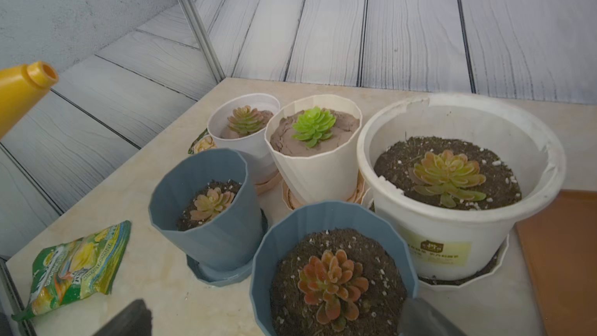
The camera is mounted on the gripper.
- side shift to align with the small white pot located at (319,176): Right by 1.9 inches.
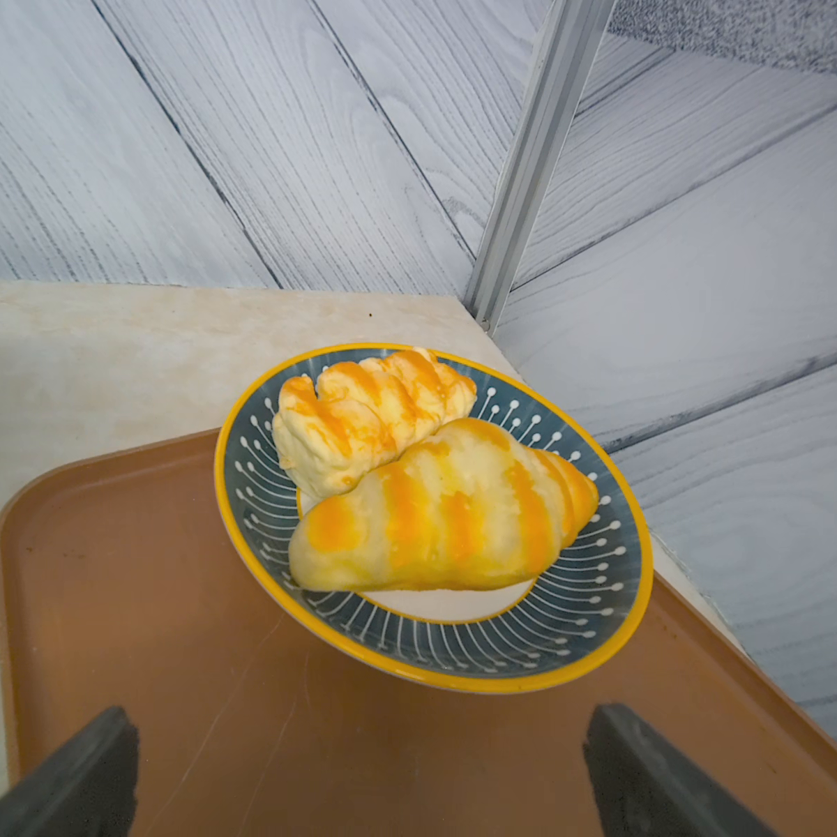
- side shift to align with the brown tray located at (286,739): Left by 1.1 inches.
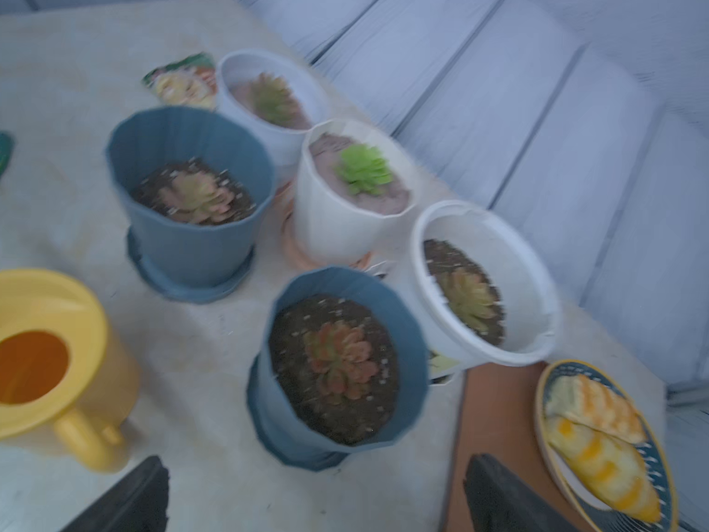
- side shift to align with the yellow watering can: Left by 7.5 inches.
